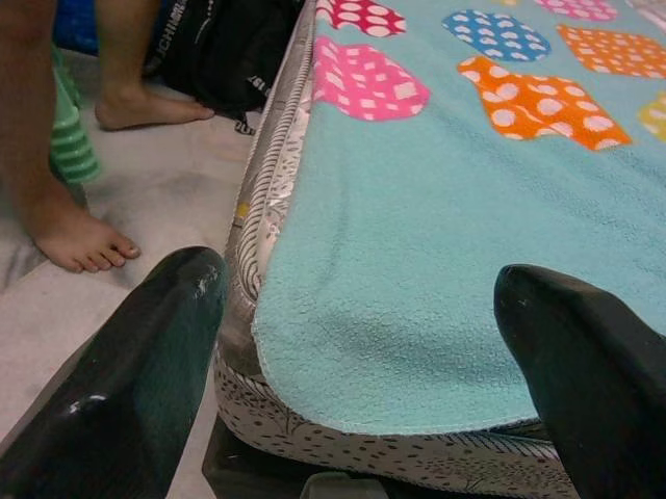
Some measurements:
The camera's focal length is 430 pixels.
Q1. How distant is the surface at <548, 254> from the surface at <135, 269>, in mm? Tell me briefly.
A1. Looks like 699 millimeters.

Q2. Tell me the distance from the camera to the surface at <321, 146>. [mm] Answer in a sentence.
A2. The camera is 305 millimeters from the surface at <321, 146>.

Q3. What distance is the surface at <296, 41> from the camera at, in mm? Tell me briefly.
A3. Estimated at 480 millimeters.

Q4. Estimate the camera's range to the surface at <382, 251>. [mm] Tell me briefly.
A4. Estimated at 244 millimeters.

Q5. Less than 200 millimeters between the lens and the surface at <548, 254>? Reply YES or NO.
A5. NO.

